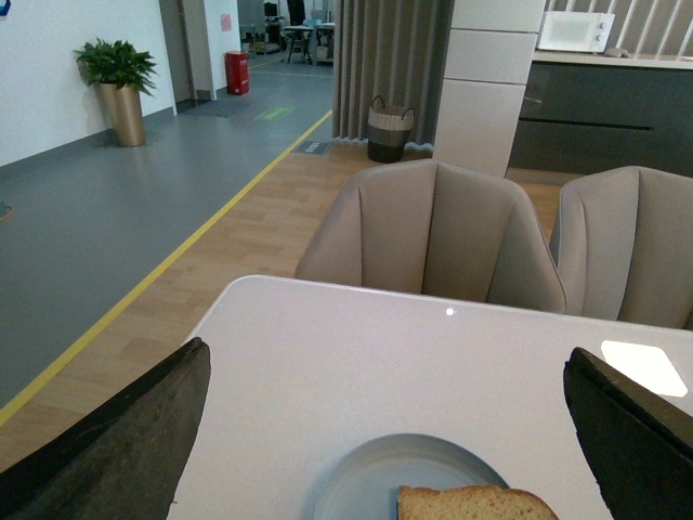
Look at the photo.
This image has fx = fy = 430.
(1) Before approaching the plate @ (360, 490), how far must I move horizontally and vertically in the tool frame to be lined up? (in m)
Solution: Shift 0.005 meters to the right and 0.337 meters down.
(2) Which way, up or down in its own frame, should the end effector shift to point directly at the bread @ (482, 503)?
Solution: Shift down.
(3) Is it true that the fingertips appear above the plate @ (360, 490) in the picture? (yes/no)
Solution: Yes.
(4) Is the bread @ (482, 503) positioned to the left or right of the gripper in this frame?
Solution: I'm going with right.
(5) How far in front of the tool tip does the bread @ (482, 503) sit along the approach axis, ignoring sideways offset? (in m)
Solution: About 0.158 meters, forward only.
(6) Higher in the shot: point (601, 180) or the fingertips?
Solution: In the shot, point (601, 180) appears higher than the fingertips.
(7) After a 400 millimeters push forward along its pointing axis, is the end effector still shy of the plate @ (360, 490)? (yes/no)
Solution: No
